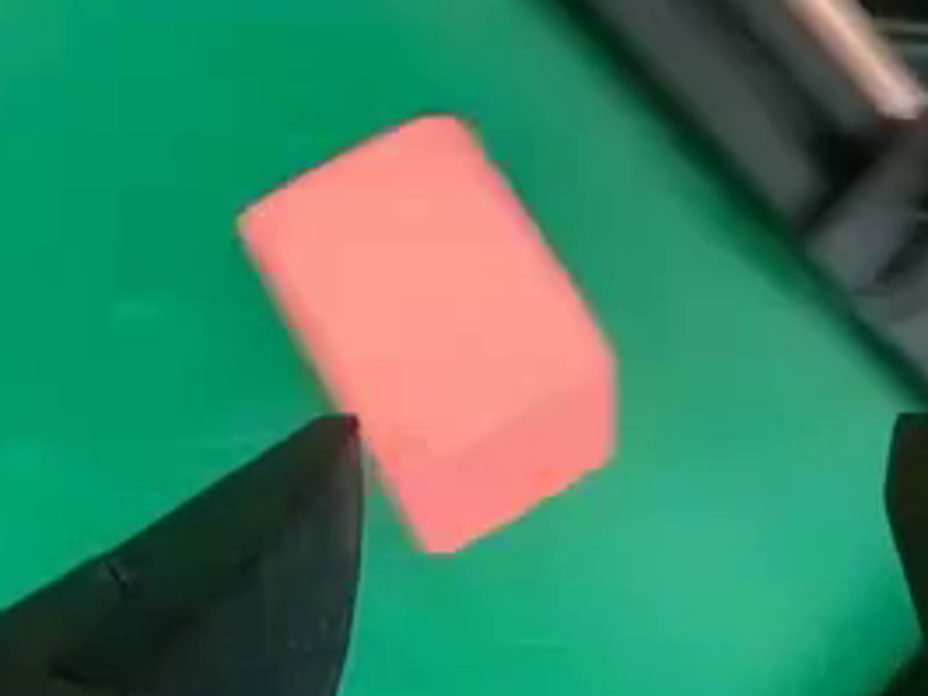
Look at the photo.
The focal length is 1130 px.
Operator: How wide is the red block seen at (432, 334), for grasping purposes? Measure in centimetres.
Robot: Best guess: 3.2 cm.
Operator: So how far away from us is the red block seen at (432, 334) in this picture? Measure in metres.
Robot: 0.134 m from the camera.
